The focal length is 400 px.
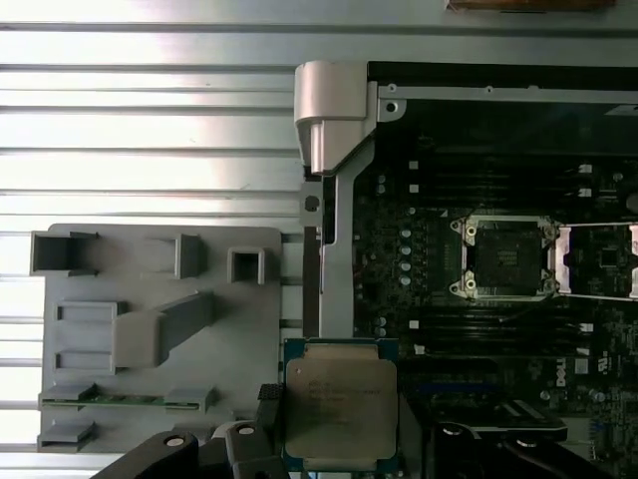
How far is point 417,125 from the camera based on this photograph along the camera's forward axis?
10.42 inches

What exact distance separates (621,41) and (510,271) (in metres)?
0.250

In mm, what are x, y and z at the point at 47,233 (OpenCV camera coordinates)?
(-229, -9, 332)

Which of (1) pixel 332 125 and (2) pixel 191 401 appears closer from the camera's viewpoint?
(1) pixel 332 125

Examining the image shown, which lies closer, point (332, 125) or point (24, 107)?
point (332, 125)

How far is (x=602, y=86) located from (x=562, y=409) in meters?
0.281

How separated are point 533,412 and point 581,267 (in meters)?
0.139

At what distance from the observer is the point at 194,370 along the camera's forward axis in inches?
14.22

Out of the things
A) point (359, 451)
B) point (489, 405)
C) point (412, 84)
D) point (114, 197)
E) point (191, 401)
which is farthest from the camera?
point (114, 197)

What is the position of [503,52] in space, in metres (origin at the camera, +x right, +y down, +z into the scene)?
(0.179, -0.183, 0.375)

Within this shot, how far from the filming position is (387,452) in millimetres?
149

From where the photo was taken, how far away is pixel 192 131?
373 millimetres

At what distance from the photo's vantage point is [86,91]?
37.5 centimetres

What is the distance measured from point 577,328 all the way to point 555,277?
46 mm

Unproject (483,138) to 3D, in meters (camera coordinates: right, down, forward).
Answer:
(0.127, -0.080, 0.299)

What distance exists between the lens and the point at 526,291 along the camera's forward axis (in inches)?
13.64

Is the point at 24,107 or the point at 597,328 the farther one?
the point at 24,107

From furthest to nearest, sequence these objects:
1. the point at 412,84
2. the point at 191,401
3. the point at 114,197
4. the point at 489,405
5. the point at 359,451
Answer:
the point at 114,197 > the point at 191,401 > the point at 489,405 > the point at 412,84 > the point at 359,451

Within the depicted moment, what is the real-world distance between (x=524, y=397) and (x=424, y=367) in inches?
3.73

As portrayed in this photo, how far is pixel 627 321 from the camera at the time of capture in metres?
0.348

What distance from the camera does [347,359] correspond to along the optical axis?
152mm

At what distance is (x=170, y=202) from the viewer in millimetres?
372

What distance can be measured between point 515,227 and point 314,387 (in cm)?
27.3
